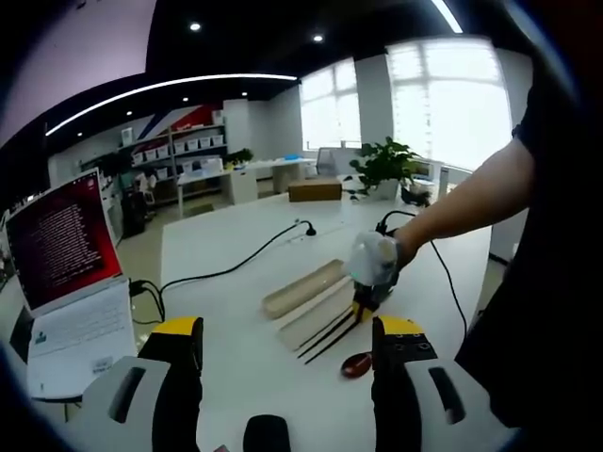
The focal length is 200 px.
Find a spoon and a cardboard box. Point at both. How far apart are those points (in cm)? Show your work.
Spoon: pixel (356, 364), depth ≈ 25.3 cm
Cardboard box: pixel (313, 188), depth ≈ 108.6 cm
Gap in the image plane ≈ 43.4 cm
Depth gap = 108.6 - 25.3 = 83.3 cm
Distance = √(gap in the image plane² + depth gap²) = √(43.4² + 83.3²) = 93.9 cm
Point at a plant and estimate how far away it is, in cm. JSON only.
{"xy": [390, 160], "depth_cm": 99.7}
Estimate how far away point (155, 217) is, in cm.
357.2
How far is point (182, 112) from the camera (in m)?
4.295
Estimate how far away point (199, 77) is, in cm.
291.4
